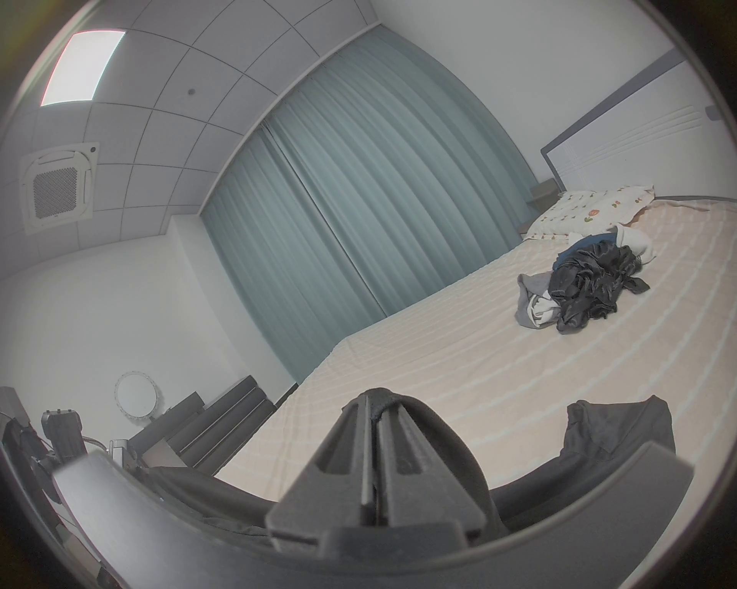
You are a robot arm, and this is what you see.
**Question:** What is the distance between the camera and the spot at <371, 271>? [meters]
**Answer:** about 1.76 meters

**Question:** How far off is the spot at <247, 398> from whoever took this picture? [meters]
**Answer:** about 1.92 meters

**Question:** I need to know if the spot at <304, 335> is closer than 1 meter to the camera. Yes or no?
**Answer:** no

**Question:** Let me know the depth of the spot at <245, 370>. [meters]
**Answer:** about 2.10 meters

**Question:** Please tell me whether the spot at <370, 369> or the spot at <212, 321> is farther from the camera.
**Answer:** the spot at <212, 321>

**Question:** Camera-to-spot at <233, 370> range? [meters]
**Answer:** about 2.15 meters

